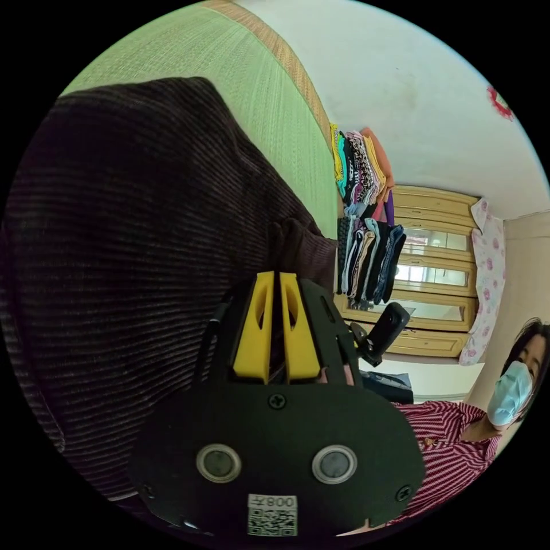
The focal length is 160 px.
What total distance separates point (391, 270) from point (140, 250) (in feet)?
2.885

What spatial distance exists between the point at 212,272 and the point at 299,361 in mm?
102

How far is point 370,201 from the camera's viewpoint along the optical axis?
0.820 meters

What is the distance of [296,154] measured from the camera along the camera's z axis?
0.293m

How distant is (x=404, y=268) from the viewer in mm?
1309

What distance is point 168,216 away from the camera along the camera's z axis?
0.288ft

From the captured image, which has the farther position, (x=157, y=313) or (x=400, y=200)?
(x=400, y=200)

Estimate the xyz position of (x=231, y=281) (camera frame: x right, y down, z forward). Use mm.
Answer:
(-44, 1, 154)

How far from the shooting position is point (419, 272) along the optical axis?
4.031 ft

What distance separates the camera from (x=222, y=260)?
14.0cm

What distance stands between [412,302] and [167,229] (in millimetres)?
1902

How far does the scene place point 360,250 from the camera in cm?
71.7

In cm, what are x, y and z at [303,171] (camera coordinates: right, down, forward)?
(6.5, -26.3, 33.6)

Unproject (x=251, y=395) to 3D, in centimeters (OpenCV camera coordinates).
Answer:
(-0.9, 4.1, 4.8)

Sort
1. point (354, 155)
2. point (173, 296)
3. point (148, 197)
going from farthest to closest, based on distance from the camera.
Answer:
point (354, 155) → point (173, 296) → point (148, 197)

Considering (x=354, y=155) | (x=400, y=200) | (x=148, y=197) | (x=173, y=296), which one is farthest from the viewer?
(x=400, y=200)

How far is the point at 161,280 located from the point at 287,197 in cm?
18.8

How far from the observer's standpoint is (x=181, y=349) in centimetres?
10.7

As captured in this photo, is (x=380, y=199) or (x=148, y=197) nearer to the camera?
(x=148, y=197)

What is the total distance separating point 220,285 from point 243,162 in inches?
4.89

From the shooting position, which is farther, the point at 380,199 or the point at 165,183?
the point at 380,199

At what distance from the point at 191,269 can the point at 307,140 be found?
47.1 centimetres

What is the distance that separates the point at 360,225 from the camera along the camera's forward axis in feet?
2.300
